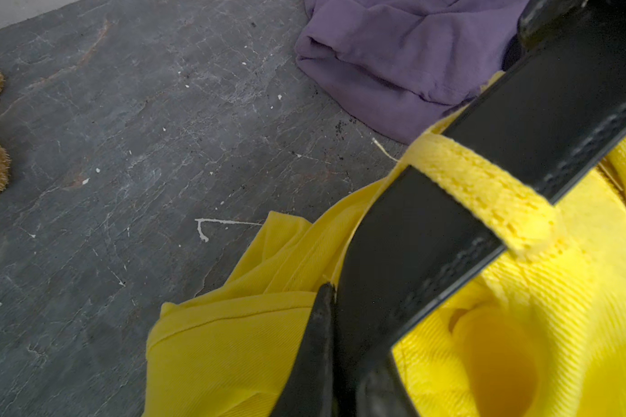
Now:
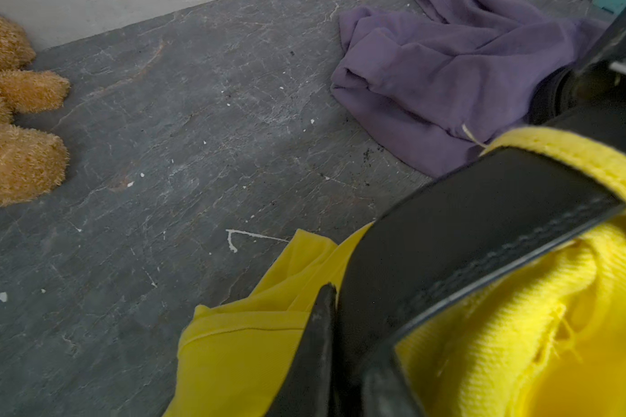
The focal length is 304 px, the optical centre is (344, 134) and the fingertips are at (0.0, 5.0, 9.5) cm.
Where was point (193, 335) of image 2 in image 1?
[160, 334]
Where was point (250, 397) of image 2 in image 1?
[223, 391]
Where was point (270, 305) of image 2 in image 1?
[244, 292]
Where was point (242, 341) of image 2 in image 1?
[215, 335]
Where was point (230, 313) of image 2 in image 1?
[199, 306]
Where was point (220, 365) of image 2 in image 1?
[192, 362]
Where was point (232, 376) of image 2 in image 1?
[206, 372]
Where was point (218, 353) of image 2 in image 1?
[188, 349]
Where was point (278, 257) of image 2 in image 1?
[252, 242]
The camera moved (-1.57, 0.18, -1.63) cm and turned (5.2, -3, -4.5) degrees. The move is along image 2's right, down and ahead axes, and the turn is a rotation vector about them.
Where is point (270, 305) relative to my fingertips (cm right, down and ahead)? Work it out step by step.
Same point in image 1: (244, 292)
Lens distortion: small
Corrected for the turn = (244, 292) rotated by (-5.2, 3, 4.5) degrees = (243, 317)
Parallax in x = 243 - 270 = -27 px
Pixels from centre = 243 - 344 = -101 px
Depth = (focal length * move right - pixels from centre * move ahead) / parallax = (304 * (-1.57) - (-101) * (-1.63)) / (-27) = (-477.28 - 164.63) / (-27) = -641.91 / (-27) = 23.8 cm
Right of the camera: about -5.8 cm
Down from the camera: about 12.6 cm
Offset = (right, down, depth) - fingertips = (-5.8, 12.6, 23.8) - (0.0, 5.0, 9.5) = (-5.8, 7.6, 14.3) cm
Would the fingertips close on that exact spot? no
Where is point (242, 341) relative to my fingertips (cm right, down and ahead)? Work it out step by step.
Same point in image 1: (215, 335)
Lens distortion: small
Corrected for the turn = (215, 335) rotated by (-5.2, 3, 4.5) degrees = (209, 361)
Parallax in x = 209 - 242 = -33 px
Pixels from centre = 209 - 344 = -135 px
Depth = (focal length * move right - pixels from centre * move ahead) / parallax = (304 * (-1.57) - (-135) * (-1.63)) / (-33) = (-477.28 - 220.05) / (-33) = -697.33 / (-33) = 21.1 cm
Right of the camera: about -7.1 cm
Down from the camera: about 13.6 cm
Offset = (right, down, depth) - fingertips = (-7.1, 13.6, 21.1) - (0.0, 5.0, 9.5) = (-7.1, 8.6, 11.6) cm
Would the fingertips close on that exact spot? no
